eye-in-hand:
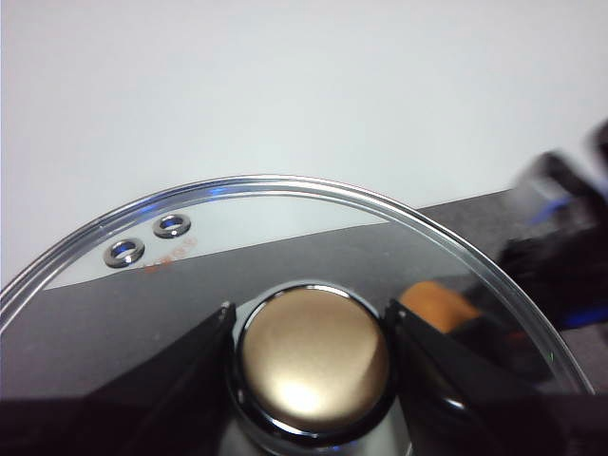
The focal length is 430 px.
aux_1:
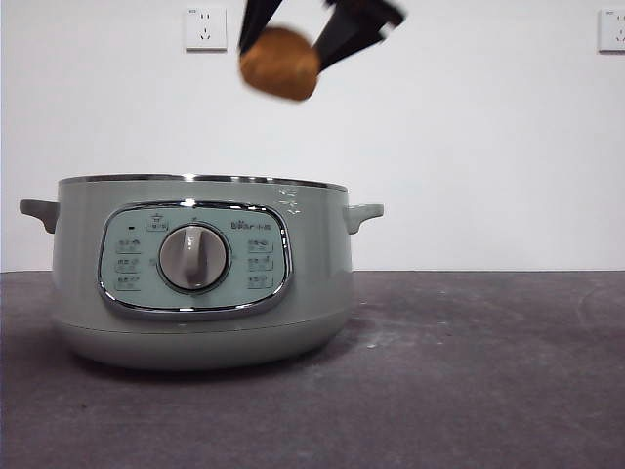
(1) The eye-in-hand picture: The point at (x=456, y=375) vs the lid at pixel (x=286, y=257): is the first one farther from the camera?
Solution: no
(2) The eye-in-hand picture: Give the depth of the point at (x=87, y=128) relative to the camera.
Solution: 65.6 cm
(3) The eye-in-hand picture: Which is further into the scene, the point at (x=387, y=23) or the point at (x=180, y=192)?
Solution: the point at (x=387, y=23)
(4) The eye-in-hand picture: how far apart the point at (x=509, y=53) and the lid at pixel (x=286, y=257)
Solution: 60.4 cm
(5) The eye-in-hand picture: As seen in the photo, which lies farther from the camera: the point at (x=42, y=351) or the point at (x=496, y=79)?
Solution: the point at (x=496, y=79)
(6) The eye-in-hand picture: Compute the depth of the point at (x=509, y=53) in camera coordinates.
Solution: 86.5 cm
